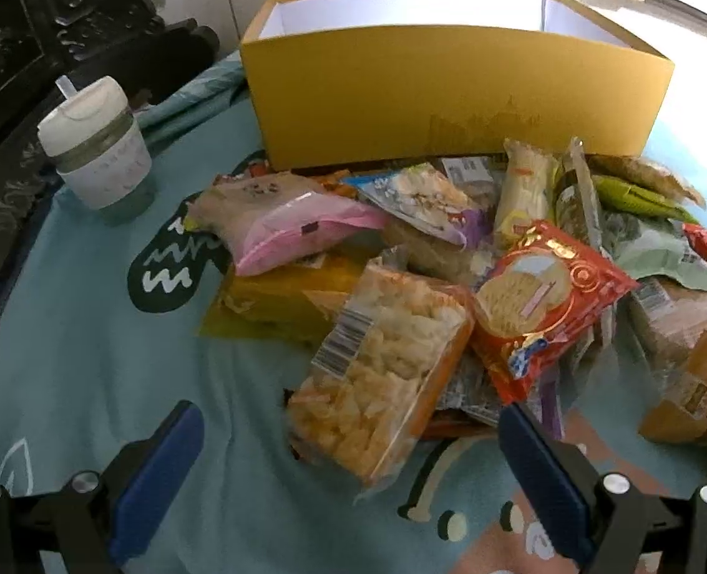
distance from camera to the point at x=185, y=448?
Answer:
Roughly 9.3 cm from the viewpoint.
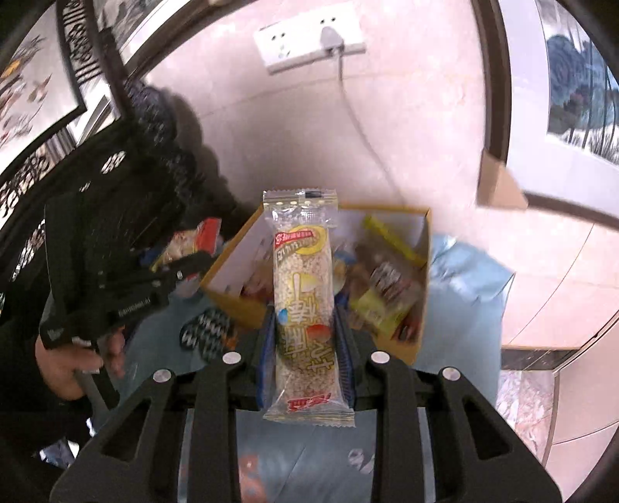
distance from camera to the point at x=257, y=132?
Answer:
Roughly 42.7 cm from the viewpoint.
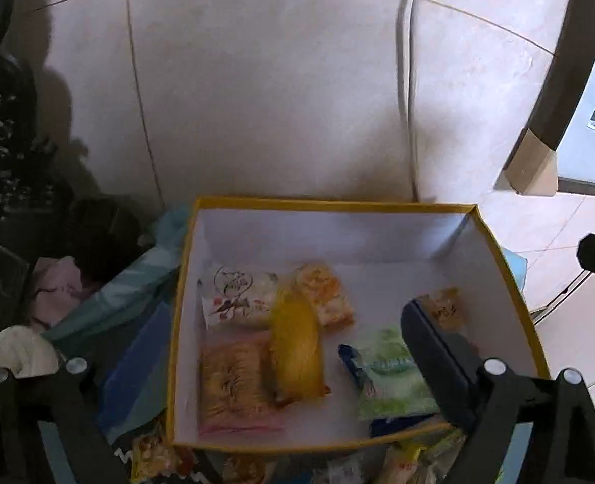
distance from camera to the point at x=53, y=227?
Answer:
Roughly 26.9 cm from the viewpoint.
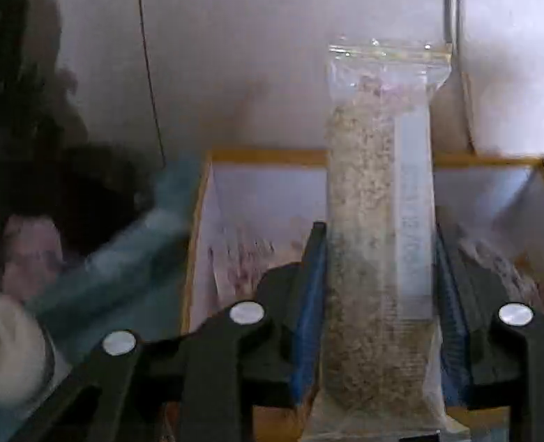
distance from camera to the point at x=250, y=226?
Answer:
Roughly 42.0 cm from the viewpoint.
